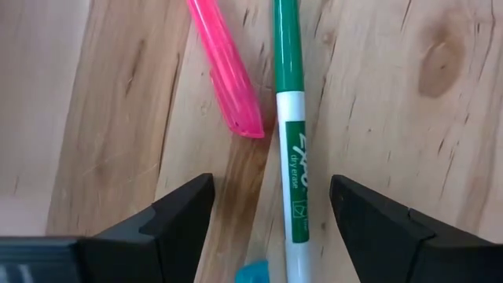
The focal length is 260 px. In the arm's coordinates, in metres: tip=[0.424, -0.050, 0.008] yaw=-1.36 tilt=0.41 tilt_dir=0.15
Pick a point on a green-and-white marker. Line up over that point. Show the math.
Green-and-white marker: pixel (291, 157)
Spot straight below the gripper: (277, 188)
Offset right in the image ~ 0.004 m
Offset up in the image ~ 0.013 m
Image right, in the arm's axes = (cos(yaw), sin(yaw)) = (cos(-1.36), sin(-1.36)) = (0.209, -0.978)
Image up, in the arm's axes = (-sin(yaw), cos(yaw)) = (0.978, 0.209)
Move = offset right * image right + offset up * image up = 0.004 * (0.209, -0.978) + 0.013 * (0.978, 0.209) = (0.014, -0.001) m
Target = tip + move = (0.424, -0.050) + (0.014, -0.001) = (0.438, -0.051) m
Length of the move = sqrt(0.014**2 + (-0.001)**2) = 0.014 m
Lined up before the move (within 0.02 m)? 0.014 < 0.02, so yes
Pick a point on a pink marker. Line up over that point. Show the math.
Pink marker: pixel (228, 71)
Spot straight below the gripper: (277, 188)
Offset right in the image ~ -0.021 m
Offset up in the image ~ 0.047 m
Image right, in the arm's axes = (cos(yaw), sin(yaw)) = (cos(-1.36), sin(-1.36)) = (0.209, -0.978)
Image up, in the arm's axes = (-sin(yaw), cos(yaw)) = (0.978, 0.209)
Move = offset right * image right + offset up * image up = -0.021 * (0.209, -0.978) + 0.047 * (0.978, 0.209) = (0.042, 0.030) m
Target = tip + move = (0.424, -0.050) + (0.042, 0.030) = (0.466, -0.020) m
Length of the move = sqrt(0.042**2 + 0.030**2) = 0.052 m
Lined up before the move (within 0.02 m)? 0.052 >= 0.02, so no
